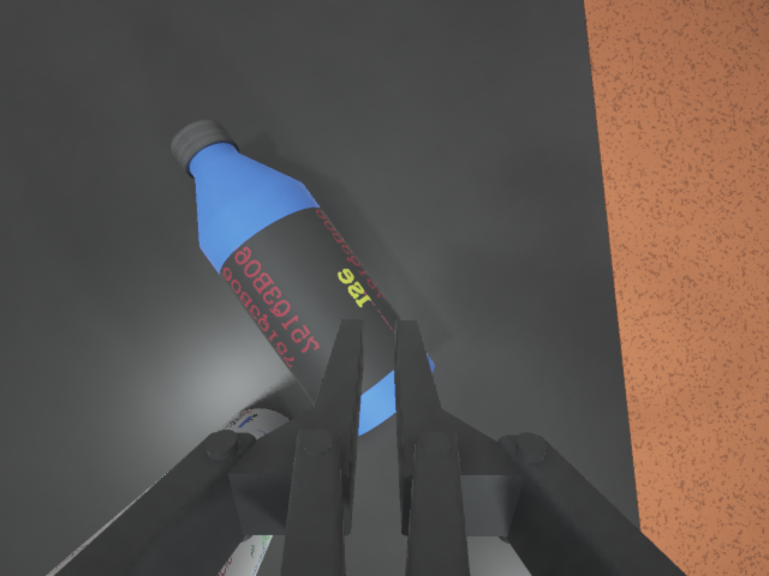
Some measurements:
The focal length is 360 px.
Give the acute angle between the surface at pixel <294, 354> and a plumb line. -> 52 deg
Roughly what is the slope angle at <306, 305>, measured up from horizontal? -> 0 deg
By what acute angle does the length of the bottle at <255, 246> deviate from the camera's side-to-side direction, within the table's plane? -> 54 deg
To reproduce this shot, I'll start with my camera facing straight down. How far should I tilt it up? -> 2 deg
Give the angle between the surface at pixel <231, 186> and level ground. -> 29 deg
